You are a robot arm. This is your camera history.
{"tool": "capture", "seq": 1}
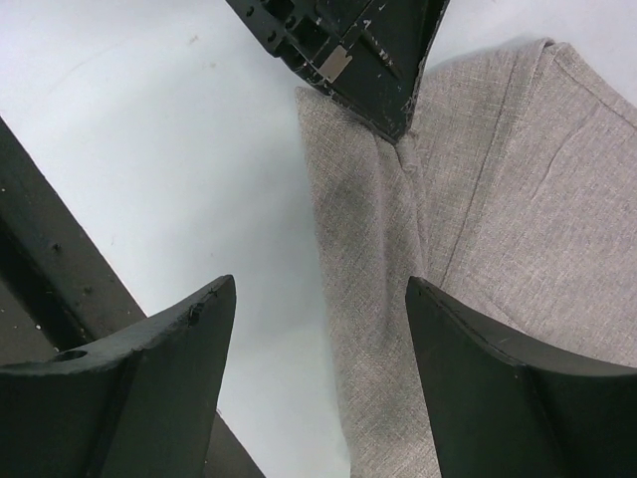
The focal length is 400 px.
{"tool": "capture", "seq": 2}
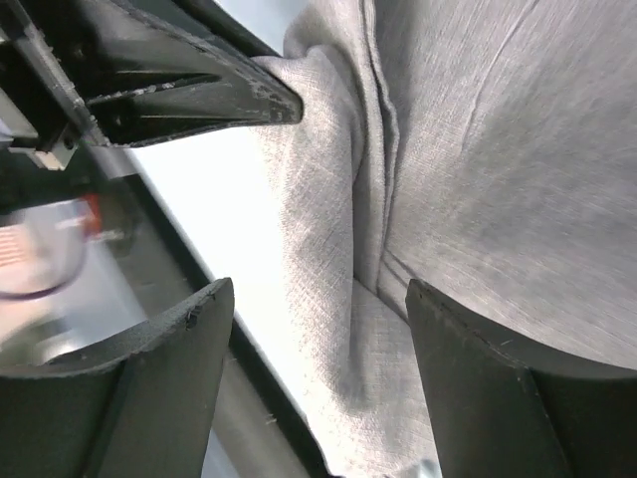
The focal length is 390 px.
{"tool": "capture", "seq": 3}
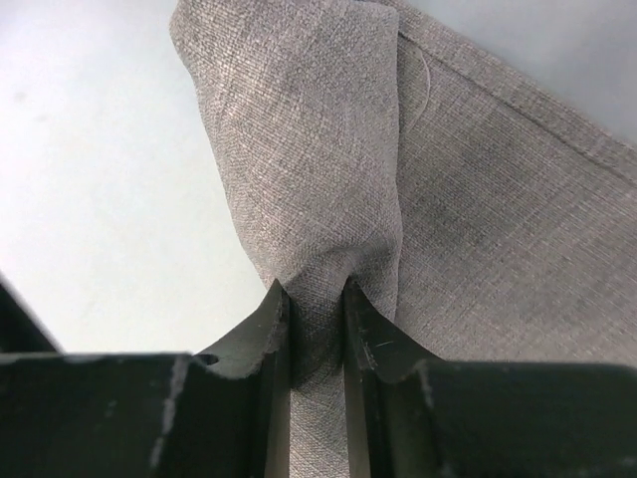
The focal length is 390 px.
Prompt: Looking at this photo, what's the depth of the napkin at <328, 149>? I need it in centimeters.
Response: 11.5 centimetres

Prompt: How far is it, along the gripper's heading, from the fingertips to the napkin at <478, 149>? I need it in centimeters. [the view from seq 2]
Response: 3.9 centimetres

